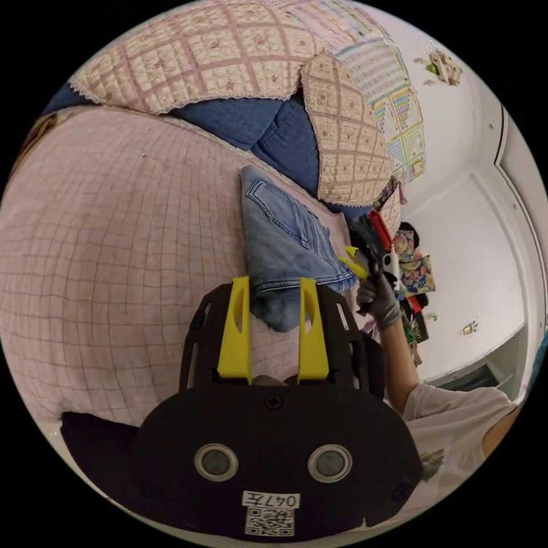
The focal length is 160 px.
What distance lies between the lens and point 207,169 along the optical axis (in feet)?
1.240

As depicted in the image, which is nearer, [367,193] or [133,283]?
[133,283]

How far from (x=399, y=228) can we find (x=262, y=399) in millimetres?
3798

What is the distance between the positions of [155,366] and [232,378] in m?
0.175

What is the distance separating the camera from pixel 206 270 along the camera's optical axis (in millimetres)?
267

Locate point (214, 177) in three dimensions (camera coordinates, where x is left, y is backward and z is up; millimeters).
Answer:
(173, -386, 288)

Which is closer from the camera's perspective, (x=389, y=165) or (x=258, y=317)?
(x=258, y=317)

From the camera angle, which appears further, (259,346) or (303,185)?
(303,185)

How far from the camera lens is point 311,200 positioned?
97.0 centimetres

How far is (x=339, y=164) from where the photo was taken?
33.28 inches

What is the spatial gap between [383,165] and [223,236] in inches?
63.41

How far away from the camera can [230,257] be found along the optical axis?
319mm

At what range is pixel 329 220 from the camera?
106.6 centimetres

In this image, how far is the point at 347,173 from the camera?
0.931 metres

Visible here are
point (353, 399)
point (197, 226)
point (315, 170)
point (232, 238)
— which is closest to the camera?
point (353, 399)

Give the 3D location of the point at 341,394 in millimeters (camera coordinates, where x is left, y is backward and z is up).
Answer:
(-25, -48, -44)

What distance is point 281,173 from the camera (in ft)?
2.770

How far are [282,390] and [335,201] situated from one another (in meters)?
1.316

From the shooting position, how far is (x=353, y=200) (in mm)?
1155

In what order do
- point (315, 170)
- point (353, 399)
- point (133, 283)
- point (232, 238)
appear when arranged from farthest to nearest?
1. point (315, 170)
2. point (232, 238)
3. point (133, 283)
4. point (353, 399)

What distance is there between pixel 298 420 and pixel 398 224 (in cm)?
315.8

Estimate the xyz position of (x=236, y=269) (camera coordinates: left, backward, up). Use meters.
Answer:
(0.079, -0.316, 0.019)

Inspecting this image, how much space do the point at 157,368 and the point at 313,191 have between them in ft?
3.918
